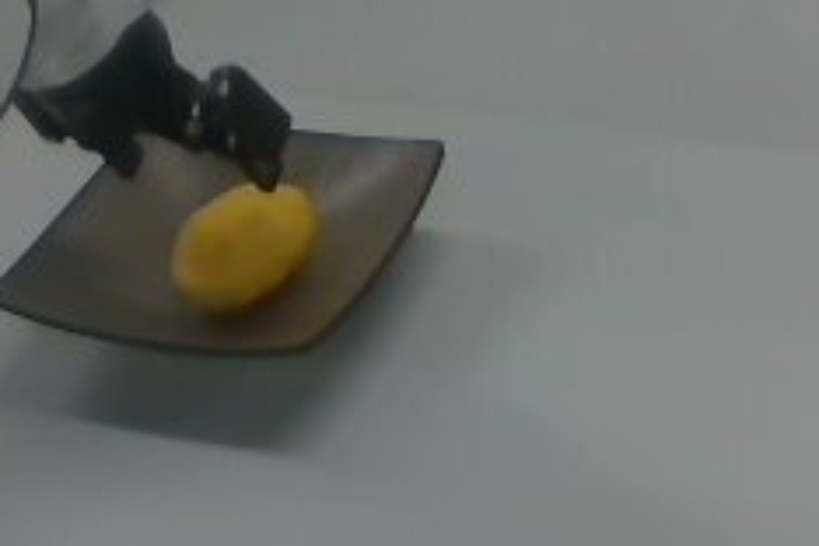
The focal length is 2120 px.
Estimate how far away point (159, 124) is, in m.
1.107
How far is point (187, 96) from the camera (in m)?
1.090
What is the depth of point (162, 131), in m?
1.107
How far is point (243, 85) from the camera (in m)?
1.085
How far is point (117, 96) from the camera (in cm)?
106.2
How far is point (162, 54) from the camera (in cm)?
107.7
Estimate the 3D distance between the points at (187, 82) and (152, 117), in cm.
2.8
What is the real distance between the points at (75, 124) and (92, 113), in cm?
1.7
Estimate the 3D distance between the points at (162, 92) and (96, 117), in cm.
3.8
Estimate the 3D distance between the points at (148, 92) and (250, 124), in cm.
5.6
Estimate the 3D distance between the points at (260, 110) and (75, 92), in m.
0.104
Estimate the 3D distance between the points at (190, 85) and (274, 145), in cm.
5.6
